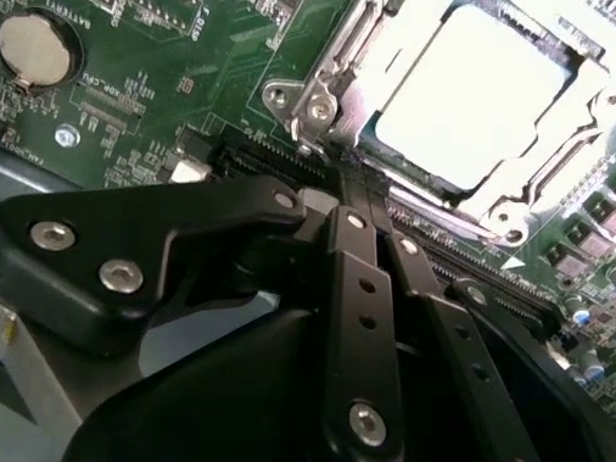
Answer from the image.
- Which of these is closer to the viewer: the spot at (572, 234) or the spot at (486, 38)? Reply in plain English.
- Looks like the spot at (486, 38).
- ok so the spot at (373, 48) and the spot at (382, 390), which one is further away from the camera in this shot
Reply in plain English.
- The spot at (373, 48).
- From where this photo was taken, how far away is the spot at (470, 112)? Reply in plain English.
- 137 millimeters from the camera.
- Camera distance of the spot at (502, 106)? Reply in plain English.
- Estimated at 136 millimeters.
- the camera and the spot at (588, 171) less than 200 millimeters apart? Reply YES or NO.
- YES.
- Between the spot at (572, 234) and the spot at (382, 390), how far is it? Reply in plain English.
- I get 127 millimeters.
